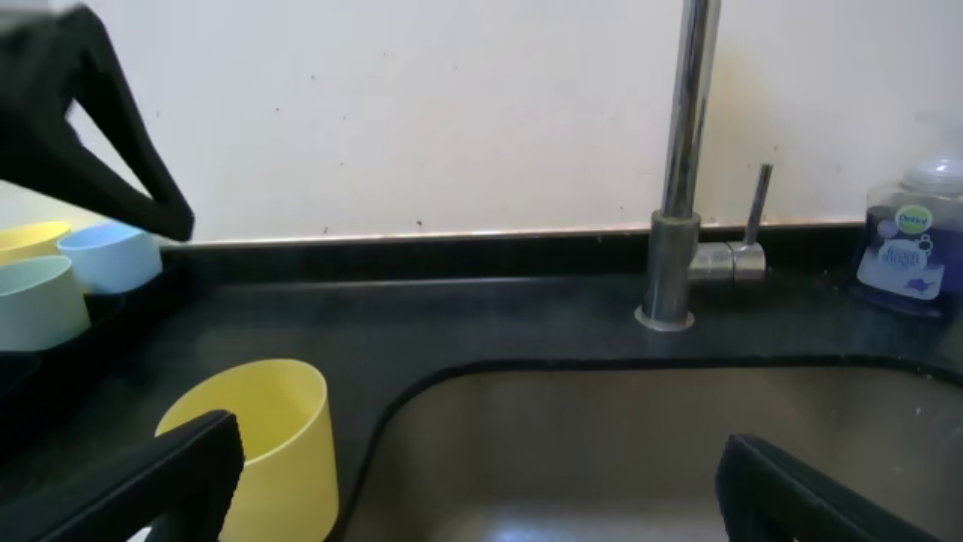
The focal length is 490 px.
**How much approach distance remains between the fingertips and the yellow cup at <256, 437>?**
11.5 cm in the pointing direction.

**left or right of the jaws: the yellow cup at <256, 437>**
Hmm, left.

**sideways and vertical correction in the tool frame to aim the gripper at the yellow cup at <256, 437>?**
The gripper should go 12.2 cm to the left and 12.7 cm down.

